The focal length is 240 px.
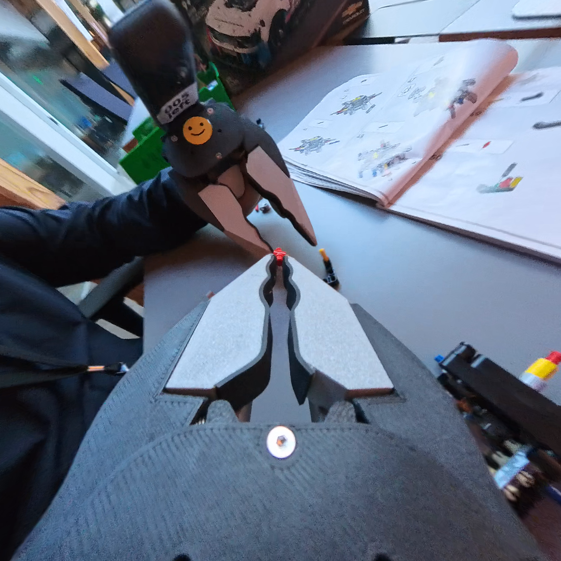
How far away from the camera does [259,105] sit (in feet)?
1.848

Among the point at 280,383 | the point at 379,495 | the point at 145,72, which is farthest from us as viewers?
the point at 280,383

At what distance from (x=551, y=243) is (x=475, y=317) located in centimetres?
6.7

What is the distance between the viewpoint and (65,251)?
36.1 cm

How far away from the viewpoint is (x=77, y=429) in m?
0.259

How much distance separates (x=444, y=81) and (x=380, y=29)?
34.1cm

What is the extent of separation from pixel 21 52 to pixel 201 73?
20.374 ft

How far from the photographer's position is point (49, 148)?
338.3 cm

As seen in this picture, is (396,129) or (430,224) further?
(396,129)

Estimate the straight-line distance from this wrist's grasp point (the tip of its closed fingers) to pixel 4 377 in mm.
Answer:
307

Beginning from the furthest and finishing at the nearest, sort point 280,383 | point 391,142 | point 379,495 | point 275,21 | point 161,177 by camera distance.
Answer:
point 275,21 > point 161,177 > point 391,142 > point 280,383 > point 379,495

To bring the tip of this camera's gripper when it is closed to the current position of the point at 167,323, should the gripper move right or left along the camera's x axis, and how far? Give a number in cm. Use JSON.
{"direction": "left", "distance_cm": 15.2}

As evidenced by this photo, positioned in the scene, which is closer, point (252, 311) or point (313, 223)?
point (252, 311)

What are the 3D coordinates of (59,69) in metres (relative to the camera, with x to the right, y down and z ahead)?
(-4.064, -3.871, 4.321)

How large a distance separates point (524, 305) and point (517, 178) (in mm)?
107

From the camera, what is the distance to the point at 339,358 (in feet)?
0.240

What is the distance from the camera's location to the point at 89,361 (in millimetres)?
312

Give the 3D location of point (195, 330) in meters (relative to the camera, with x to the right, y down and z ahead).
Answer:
(-0.030, 0.017, 0.082)

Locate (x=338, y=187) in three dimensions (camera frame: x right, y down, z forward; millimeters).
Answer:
(67, -107, 271)

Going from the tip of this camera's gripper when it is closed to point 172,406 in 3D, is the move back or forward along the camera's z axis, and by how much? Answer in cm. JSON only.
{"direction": "back", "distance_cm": 9.3}

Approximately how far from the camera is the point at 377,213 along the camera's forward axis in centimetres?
23.8

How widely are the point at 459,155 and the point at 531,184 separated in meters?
0.067

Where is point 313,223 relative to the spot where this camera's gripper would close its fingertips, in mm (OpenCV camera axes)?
(39, -53, 124)

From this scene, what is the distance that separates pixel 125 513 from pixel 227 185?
21.3cm

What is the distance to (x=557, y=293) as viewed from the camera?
5.63 inches

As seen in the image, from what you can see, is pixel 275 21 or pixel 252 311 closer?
pixel 252 311

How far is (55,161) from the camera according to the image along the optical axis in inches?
144.25
